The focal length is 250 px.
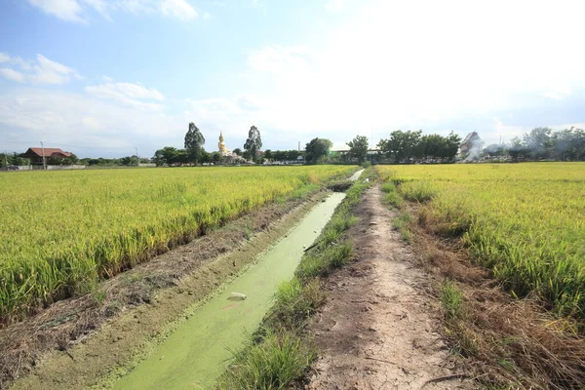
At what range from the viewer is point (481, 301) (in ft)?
10.1

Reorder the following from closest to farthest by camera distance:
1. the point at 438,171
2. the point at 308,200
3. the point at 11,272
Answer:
the point at 11,272 → the point at 308,200 → the point at 438,171

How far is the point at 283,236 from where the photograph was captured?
8258 mm

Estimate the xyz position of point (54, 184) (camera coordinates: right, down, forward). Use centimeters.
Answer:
(-1330, -57, 1381)

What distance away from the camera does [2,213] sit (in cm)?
618

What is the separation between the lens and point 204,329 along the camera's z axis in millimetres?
3697

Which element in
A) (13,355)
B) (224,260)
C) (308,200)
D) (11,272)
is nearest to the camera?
(13,355)

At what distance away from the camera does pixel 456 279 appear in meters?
3.74

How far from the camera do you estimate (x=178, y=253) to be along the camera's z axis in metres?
5.14

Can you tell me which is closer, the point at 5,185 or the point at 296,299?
the point at 296,299

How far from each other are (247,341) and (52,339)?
2142 millimetres

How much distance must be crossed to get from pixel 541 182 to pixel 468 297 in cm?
1382

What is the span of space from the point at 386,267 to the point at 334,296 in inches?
48.5

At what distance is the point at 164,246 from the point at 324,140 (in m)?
57.4

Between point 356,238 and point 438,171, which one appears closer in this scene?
point 356,238

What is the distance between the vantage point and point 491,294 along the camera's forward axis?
10.4ft

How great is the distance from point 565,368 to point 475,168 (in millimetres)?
32239

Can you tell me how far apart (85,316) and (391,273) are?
4294 mm

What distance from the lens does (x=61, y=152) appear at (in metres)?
68.8

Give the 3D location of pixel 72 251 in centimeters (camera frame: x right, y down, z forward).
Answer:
(-320, 82, 360)

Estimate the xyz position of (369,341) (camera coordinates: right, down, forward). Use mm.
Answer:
(775, 1485, 2506)

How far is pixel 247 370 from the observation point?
232cm
